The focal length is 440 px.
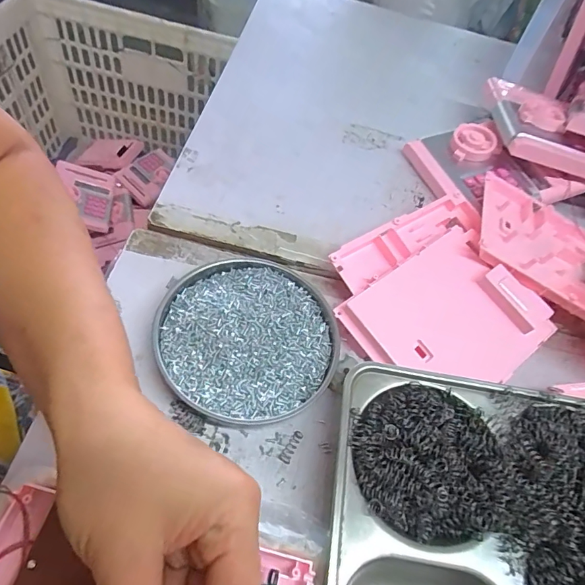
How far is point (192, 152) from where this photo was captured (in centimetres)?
45.5

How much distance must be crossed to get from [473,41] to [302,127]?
43.4 cm

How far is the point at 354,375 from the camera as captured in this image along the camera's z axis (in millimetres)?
304

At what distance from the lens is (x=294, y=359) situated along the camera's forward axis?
0.334m

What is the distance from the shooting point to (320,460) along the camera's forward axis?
0.313m

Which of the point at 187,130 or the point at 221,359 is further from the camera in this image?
the point at 187,130

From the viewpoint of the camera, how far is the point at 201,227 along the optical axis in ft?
1.305

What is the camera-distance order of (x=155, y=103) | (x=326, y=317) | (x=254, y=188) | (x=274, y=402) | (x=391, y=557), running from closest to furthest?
(x=391, y=557) → (x=274, y=402) → (x=326, y=317) → (x=254, y=188) → (x=155, y=103)

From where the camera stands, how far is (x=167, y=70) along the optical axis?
1175 mm

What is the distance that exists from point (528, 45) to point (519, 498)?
0.627 m

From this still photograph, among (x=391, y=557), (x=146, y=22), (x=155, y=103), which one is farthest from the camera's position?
(x=155, y=103)

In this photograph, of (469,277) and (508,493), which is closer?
(508,493)

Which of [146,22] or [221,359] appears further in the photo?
[146,22]

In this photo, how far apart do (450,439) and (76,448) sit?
0.217 metres

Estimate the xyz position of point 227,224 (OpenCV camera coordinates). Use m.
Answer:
(-0.060, -0.062, 0.406)

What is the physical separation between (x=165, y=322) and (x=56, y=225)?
0.103 metres

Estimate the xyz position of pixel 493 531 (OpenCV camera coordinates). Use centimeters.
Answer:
(11.6, 13.8, 25.5)

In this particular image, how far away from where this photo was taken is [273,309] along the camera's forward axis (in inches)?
13.92

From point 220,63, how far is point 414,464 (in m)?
1.144

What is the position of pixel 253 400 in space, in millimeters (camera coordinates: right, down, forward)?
(-27, 75, 310)

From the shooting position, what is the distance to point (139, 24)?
43.12 inches

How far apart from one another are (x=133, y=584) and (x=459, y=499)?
18.4cm

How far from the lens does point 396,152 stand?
523 mm
